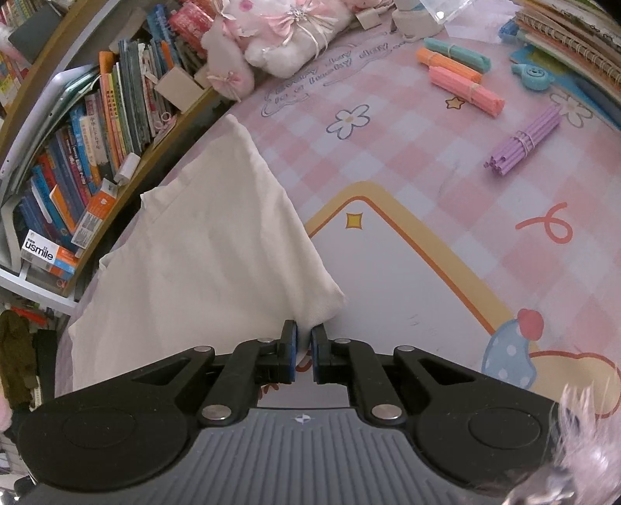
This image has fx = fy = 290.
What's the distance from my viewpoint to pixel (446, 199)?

0.158 meters

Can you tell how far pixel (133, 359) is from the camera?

0.245 meters

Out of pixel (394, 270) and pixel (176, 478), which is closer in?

Pixel (176, 478)

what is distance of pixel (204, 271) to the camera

0.225 meters

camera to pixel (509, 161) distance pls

0.129 meters

